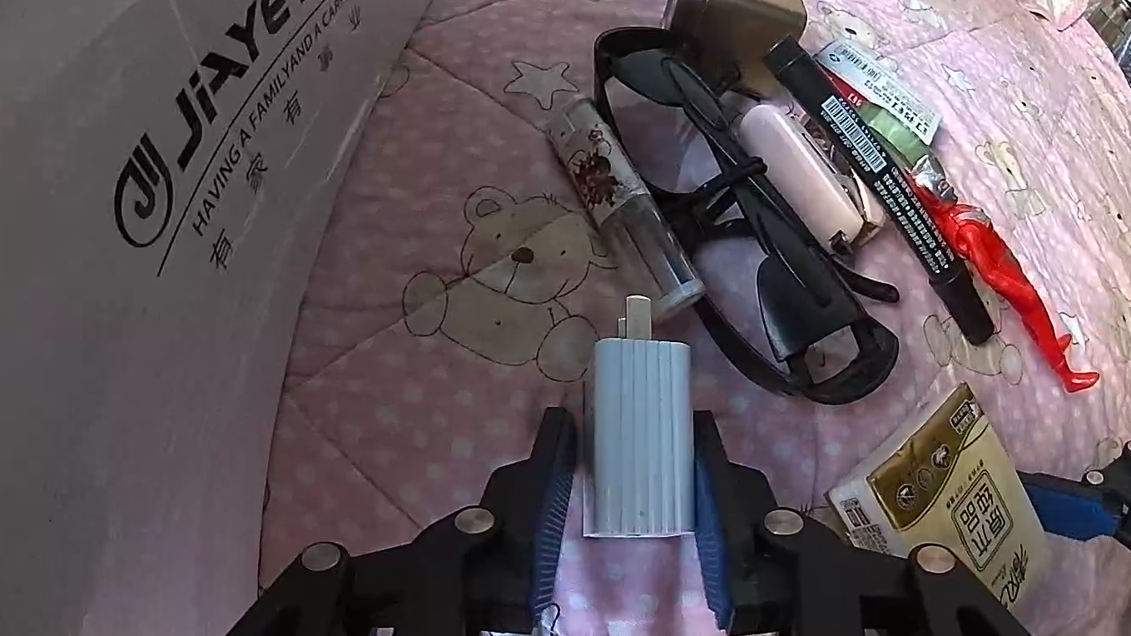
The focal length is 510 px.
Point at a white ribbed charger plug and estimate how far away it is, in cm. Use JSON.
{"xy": [638, 477], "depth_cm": 10.1}
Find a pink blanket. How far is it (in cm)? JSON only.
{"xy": [430, 353], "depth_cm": 12.9}
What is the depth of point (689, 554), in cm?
11.6
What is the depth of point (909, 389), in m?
0.154
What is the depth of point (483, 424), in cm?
12.4
